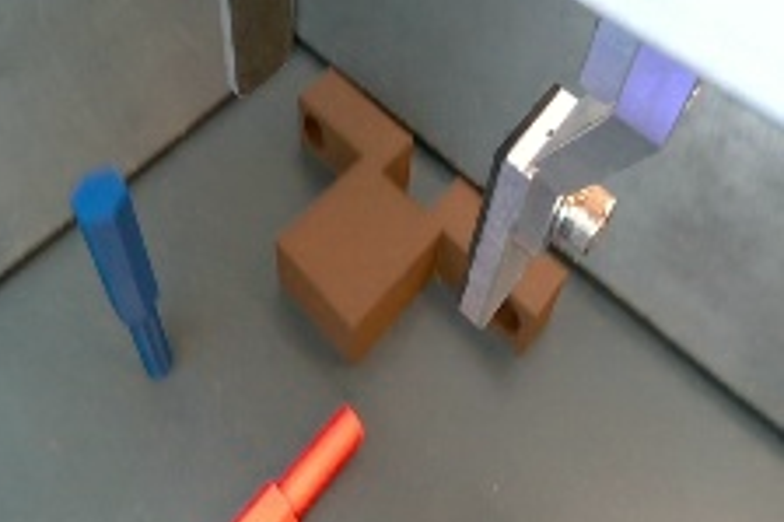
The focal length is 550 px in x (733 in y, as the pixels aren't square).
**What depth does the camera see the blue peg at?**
0.214 m.

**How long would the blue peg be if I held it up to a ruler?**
0.096 m.

